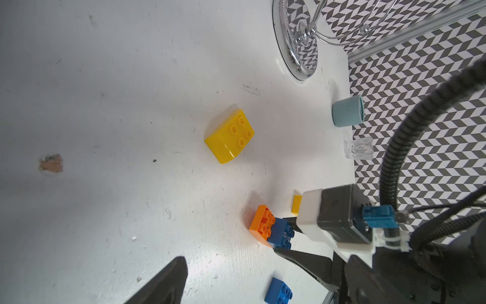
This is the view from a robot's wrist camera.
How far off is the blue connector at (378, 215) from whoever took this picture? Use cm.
11.4cm.
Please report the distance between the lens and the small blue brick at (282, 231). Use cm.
22.1cm.
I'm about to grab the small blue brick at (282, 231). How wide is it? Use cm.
3.0cm.
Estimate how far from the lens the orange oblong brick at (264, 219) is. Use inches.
8.8in.
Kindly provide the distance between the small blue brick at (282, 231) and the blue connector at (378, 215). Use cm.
12.7cm.
